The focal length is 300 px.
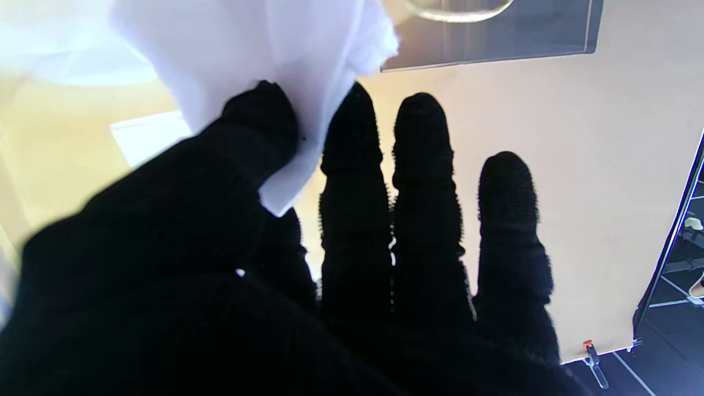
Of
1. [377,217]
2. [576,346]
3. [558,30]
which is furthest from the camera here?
[576,346]

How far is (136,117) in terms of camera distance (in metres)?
0.49

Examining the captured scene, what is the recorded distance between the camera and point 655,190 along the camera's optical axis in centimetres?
54.7

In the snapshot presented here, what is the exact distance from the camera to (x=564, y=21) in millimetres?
442

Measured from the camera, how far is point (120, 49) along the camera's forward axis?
465mm

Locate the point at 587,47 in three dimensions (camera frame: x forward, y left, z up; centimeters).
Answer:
(45.5, -35.6, 22.4)

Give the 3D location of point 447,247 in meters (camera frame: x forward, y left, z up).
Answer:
(0.108, -0.033, -0.019)

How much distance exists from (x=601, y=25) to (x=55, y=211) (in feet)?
3.03

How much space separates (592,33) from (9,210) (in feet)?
3.20

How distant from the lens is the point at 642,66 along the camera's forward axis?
0.46 meters

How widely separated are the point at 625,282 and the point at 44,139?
1.15 meters

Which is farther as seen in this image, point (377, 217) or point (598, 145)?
point (598, 145)

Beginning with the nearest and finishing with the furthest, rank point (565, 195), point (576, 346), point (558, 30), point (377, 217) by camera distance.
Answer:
point (377, 217)
point (558, 30)
point (565, 195)
point (576, 346)

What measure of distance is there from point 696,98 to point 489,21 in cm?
36.2

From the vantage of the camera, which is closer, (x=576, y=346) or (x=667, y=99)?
(x=667, y=99)

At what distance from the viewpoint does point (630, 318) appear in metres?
0.70

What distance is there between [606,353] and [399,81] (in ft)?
2.81

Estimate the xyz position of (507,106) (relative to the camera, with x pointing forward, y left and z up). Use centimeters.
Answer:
(50.5, -25.7, 14.7)

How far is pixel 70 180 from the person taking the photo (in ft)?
1.63

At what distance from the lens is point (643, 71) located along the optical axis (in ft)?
1.51

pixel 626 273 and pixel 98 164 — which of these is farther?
pixel 626 273

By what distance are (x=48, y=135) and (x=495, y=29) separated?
0.73m

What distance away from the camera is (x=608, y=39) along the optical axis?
447 mm
